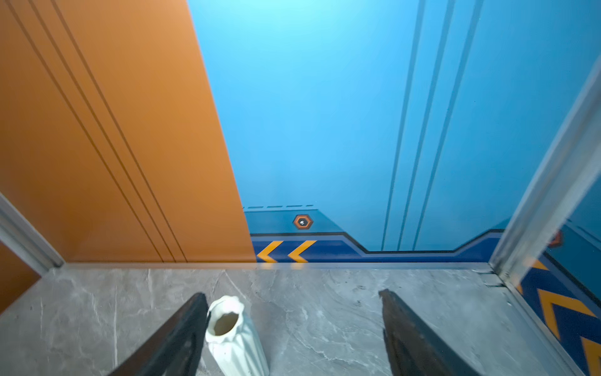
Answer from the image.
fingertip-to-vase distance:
22 cm.
